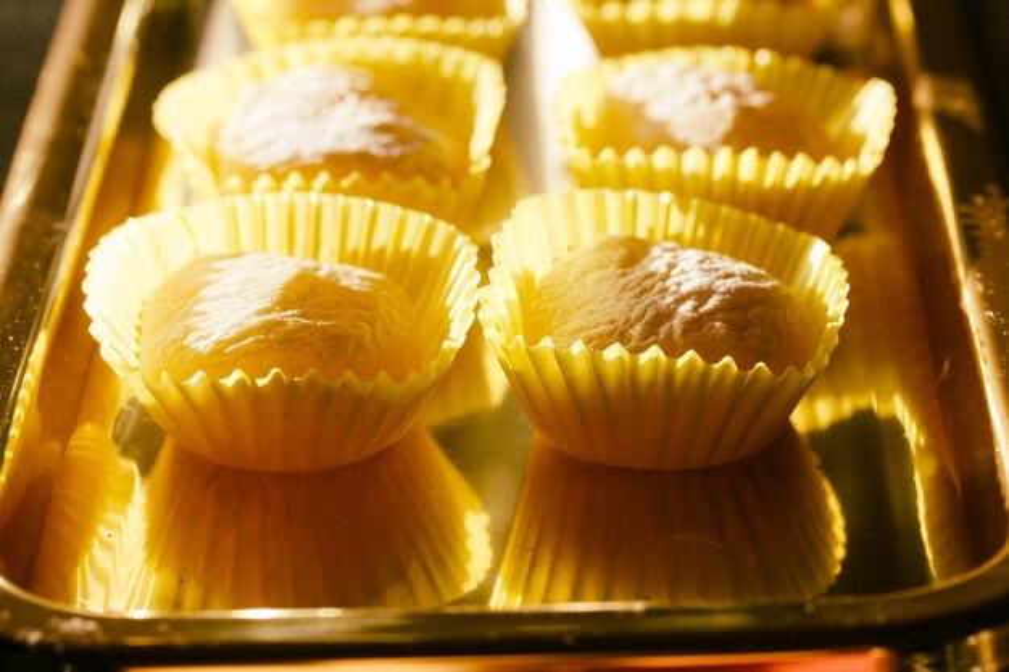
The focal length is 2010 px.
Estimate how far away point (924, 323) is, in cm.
38.5
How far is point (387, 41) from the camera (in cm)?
45.1
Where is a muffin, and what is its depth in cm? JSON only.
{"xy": [281, 331], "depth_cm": 34.0}
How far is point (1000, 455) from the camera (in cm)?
33.6
